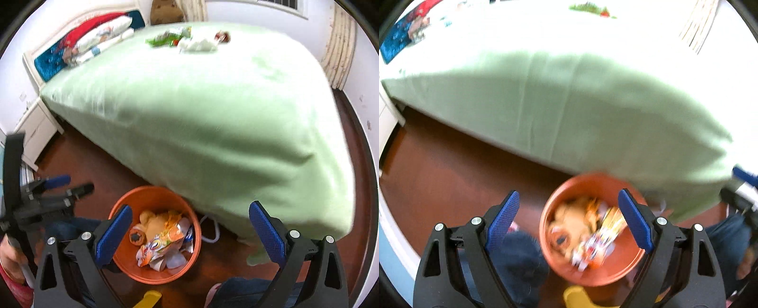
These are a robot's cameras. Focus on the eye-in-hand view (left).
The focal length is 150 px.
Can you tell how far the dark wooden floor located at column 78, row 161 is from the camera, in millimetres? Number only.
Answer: 815
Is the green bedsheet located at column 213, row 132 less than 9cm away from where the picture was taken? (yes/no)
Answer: no
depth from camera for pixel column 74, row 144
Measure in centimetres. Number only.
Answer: 92.5
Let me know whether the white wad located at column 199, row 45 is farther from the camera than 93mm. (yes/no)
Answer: yes
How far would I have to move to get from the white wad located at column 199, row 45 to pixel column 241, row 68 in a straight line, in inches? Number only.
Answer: 4.4
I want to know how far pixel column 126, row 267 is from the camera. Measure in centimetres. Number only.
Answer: 25.8
